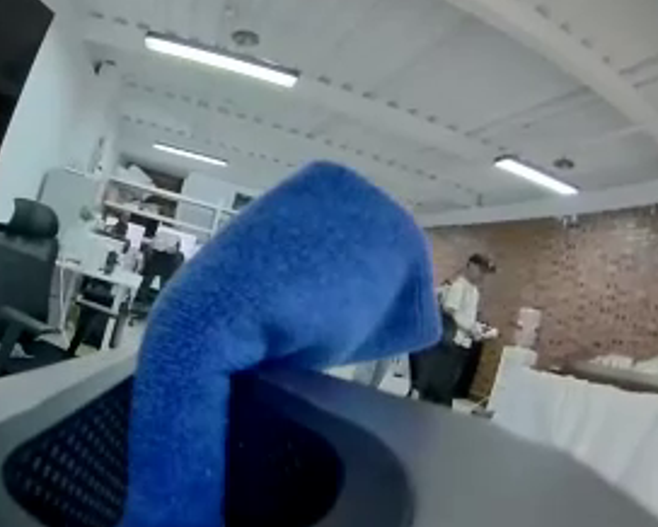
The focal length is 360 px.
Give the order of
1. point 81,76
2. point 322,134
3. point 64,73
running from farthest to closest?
point 322,134, point 81,76, point 64,73

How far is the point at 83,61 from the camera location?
8.287 feet

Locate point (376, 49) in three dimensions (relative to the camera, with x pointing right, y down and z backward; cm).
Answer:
(44.2, -154.3, -252.7)

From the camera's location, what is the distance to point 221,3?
2.096 meters

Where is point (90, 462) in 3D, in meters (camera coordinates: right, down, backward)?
(-0.050, 0.050, -0.071)

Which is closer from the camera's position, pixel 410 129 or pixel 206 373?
pixel 206 373

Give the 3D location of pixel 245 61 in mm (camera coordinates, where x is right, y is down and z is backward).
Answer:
(-485, -1333, -2147)

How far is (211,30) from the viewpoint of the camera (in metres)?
2.427

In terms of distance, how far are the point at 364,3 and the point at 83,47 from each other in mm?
2521

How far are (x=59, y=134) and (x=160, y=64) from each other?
4.194 feet

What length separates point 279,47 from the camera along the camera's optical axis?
8.509 ft

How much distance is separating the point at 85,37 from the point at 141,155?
183.6 centimetres

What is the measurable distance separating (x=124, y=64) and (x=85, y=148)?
103.8cm

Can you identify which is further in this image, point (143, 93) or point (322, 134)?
point (322, 134)

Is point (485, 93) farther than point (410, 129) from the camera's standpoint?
No

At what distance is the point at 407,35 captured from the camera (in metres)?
2.313

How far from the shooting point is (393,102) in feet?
10.884

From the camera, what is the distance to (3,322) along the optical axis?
109.4 cm

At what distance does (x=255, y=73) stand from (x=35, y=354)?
2.186 meters

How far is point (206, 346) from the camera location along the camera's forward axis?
0.271 ft

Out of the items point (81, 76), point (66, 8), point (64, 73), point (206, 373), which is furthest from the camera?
point (81, 76)

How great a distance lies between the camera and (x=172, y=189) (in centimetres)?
427.1
